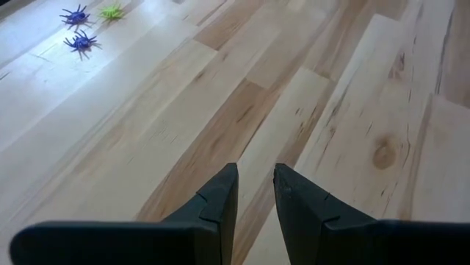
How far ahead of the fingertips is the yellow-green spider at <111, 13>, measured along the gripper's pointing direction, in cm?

23.4

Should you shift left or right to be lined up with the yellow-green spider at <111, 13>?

left

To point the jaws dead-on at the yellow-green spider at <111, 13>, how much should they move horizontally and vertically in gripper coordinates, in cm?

left 16.8 / up 9.7

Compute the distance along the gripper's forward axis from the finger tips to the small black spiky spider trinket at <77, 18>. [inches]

8.9

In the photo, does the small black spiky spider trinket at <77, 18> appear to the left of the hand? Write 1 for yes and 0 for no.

1

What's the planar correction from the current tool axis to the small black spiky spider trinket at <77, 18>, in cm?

left 20.8 / up 9.1

